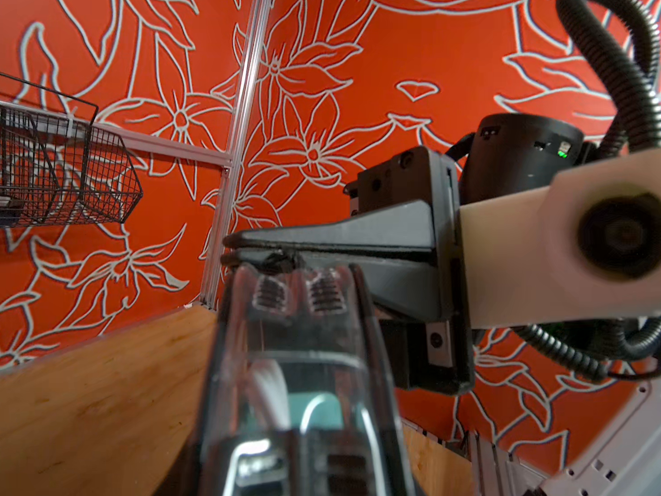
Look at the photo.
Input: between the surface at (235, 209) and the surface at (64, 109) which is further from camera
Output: The surface at (235, 209) lies farther out.
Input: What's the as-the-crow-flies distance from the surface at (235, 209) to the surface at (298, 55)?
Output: My estimate is 41.8 cm.
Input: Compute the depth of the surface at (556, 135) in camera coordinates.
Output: Somewhere near 16.6 cm.
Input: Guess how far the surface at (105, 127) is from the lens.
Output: About 49.6 cm.
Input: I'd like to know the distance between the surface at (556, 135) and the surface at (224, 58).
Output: My estimate is 76.5 cm.
